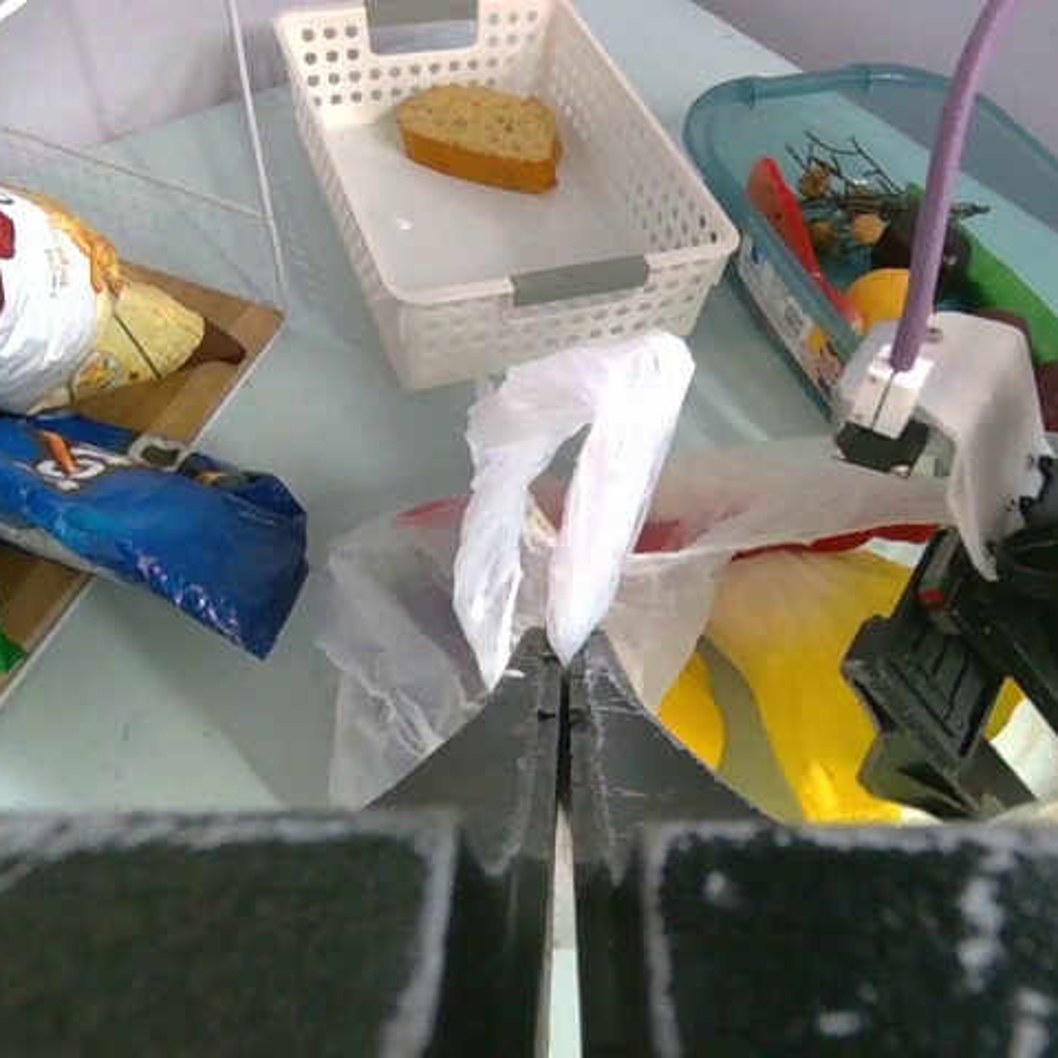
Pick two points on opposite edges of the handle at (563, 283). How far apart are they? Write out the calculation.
True span ~ 7.8 cm
Endpoints: (514, 292), (649, 269)
Span in pixels = sqrt((649 - 514)**2 + (292 - 269)**2) = 137 px
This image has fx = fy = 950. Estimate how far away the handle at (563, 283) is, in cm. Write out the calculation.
Depth = focal length * true span / span in pixels = 950 * 7.8 / 137 = 54.1 cm
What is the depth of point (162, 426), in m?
0.51
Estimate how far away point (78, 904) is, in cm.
3.3
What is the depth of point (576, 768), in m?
0.10
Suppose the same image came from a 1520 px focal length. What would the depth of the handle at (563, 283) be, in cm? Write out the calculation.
Depth = focal length * true span / span in pixels = 1520 * 7.8 / 137 = 86.5 cm
